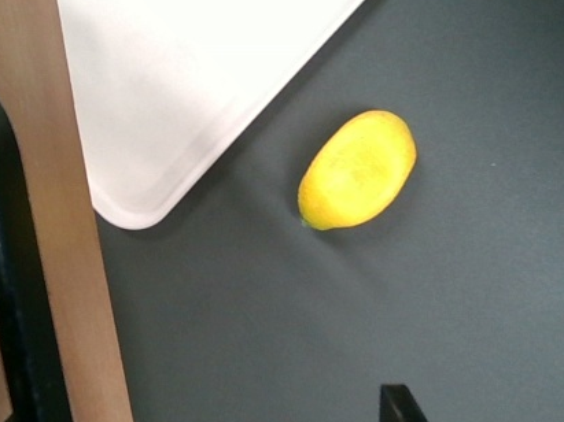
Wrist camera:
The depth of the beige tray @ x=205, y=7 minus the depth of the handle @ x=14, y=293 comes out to 253 mm.
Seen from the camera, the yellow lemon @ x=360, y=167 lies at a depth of 326 mm.
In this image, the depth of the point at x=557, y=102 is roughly 342 mm.
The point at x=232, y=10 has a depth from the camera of 356 mm.
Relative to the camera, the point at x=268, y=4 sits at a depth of 353 mm.
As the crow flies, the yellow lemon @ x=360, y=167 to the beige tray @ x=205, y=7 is 154 mm.
